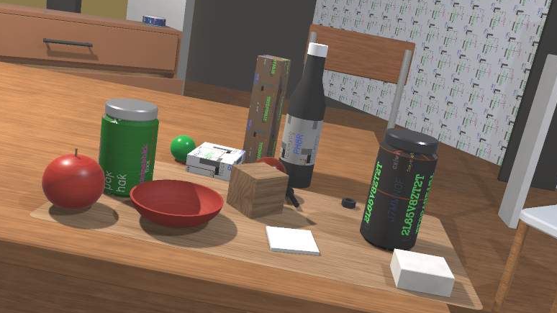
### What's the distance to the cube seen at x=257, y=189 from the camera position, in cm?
about 68.3 cm

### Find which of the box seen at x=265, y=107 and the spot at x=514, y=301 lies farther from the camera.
the spot at x=514, y=301

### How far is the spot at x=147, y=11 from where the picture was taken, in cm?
about 276.0 cm

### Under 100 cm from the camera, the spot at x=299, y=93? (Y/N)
Y

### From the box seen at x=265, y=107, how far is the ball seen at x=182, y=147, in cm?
about 15.4 cm

